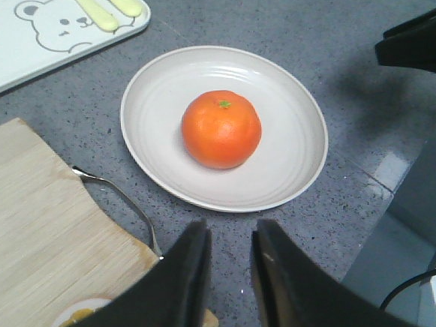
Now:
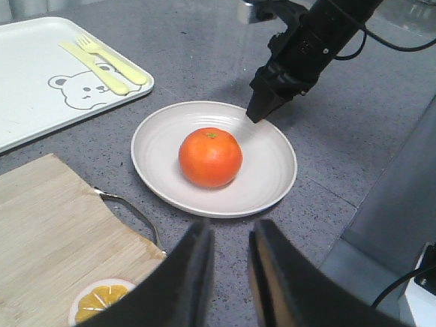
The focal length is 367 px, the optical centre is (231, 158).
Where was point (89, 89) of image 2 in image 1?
[68, 22]
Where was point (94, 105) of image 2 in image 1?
[74, 45]
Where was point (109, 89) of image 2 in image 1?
[93, 23]
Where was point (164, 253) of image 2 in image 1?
[162, 258]
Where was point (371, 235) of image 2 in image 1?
hidden
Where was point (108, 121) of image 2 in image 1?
[92, 69]
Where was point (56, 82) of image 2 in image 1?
[25, 10]
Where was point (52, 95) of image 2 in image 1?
[20, 30]
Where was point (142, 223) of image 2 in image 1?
[135, 214]
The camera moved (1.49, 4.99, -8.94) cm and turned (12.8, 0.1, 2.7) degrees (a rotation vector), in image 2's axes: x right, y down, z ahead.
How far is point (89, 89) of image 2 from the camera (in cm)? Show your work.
In image 1: (68, 22)
Lens distortion: small
Corrected for the turn = (68, 22) rotated by (-12.8, -0.1, -2.7) degrees = (72, 117)
Disparity in y = 117 − 89 = 28 px
Pixels from centre = 117 − 158 = -41 px
Depth = (focal length × move down − pixels from centre × move ahead) / disparity = (367 × 4.99 − (-41) × (-8.94)) / 28 = (1831.33 − 366.54) / 28 = 1464.79 / 28 = 52.3 cm
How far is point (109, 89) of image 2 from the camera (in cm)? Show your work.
In image 1: (93, 23)
Lens distortion: small
Corrected for the turn = (93, 23) rotated by (-12.8, -0.1, -2.7) degrees = (95, 116)
Disparity in y = 116 − 89 = 27 px
Pixels from centre = 116 − 158 = -42 px
Depth = (focal length × move down − pixels from centre × move ahead) / disparity = (367 × 4.99 − (-42) × (-8.94)) / 27 = (1831.33 − 375.48) / 27 = 1455.85 / 27 = 53.9 cm
